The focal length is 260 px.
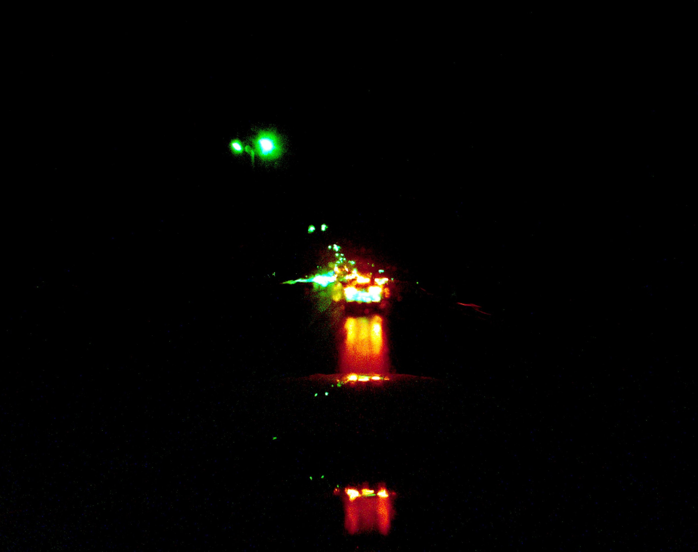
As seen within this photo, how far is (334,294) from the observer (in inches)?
3035

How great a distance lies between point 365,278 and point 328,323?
3.96 metres

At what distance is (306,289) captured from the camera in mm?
30624

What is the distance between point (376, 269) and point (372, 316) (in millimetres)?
62922

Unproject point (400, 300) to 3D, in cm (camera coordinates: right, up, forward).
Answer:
(289, -157, 1622)

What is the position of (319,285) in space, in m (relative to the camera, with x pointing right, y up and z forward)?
(-5.34, -1.70, 40.62)

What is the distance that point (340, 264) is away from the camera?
7738 centimetres

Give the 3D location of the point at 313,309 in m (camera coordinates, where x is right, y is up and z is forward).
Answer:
(-1.92, -1.63, 12.41)

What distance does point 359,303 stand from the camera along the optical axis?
1158 cm

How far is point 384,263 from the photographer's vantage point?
73896 millimetres

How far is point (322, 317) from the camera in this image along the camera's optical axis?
968cm

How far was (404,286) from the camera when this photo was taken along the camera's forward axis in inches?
1218

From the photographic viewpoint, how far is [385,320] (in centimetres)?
906

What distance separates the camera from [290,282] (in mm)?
26205
